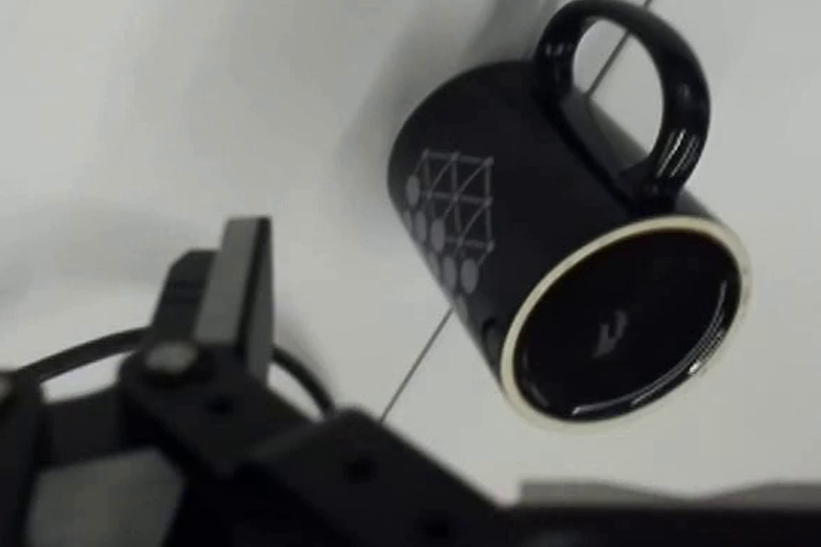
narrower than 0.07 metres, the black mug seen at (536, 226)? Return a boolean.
false
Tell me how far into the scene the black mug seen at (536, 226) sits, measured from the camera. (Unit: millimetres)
297 millimetres
